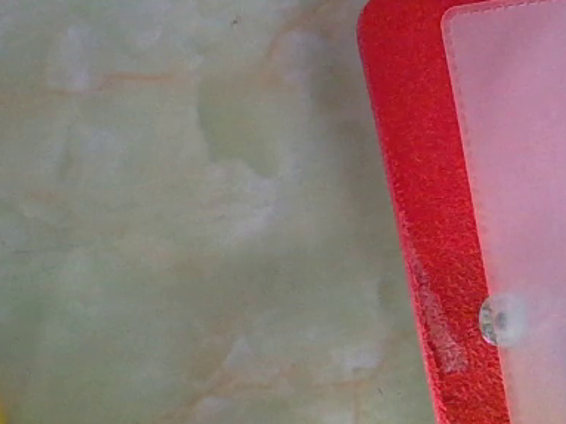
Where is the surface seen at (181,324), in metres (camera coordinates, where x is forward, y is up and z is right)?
(0.100, -0.019, -0.018)

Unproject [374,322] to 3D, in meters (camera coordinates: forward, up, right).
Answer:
(0.104, -0.020, 0.016)

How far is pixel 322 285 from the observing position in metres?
0.103

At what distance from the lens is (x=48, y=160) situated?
10.0 centimetres

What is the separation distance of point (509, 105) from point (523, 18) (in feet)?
0.056

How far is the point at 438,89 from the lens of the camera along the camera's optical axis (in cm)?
10.3

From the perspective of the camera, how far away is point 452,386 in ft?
0.329

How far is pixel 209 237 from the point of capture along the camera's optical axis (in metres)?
0.102

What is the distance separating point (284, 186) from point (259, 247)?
12 millimetres

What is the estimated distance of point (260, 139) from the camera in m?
0.104

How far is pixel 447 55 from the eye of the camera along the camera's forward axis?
0.104m

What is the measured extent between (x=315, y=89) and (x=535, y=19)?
0.043 meters

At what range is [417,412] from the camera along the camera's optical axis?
103 millimetres

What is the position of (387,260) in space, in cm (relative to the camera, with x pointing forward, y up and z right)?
(10.5, -0.9, 1.9)

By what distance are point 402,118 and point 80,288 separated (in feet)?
0.208

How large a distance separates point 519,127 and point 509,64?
0.012 meters

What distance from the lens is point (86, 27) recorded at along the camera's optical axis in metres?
0.103

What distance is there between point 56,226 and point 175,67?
0.035 m
